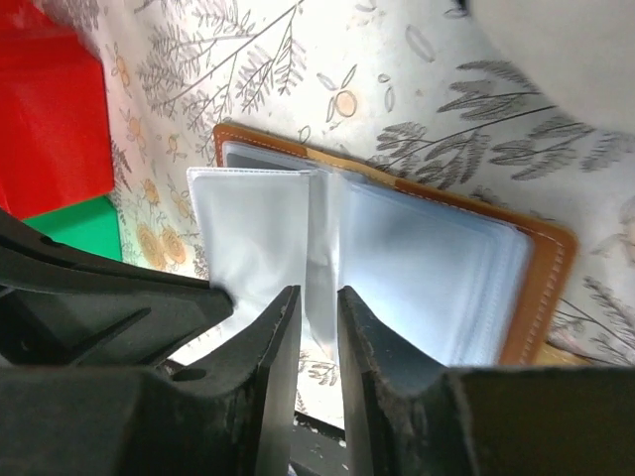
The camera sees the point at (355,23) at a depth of 14.0 centimetres.
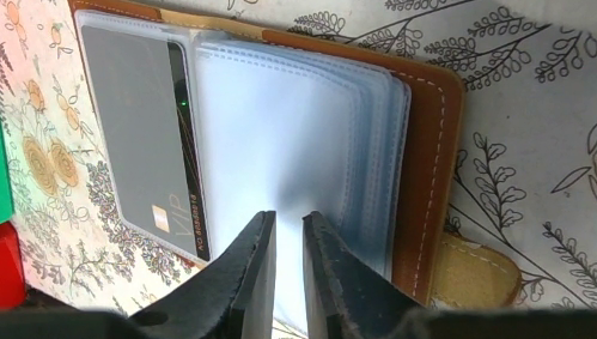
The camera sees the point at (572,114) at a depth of 9.8 centimetres.
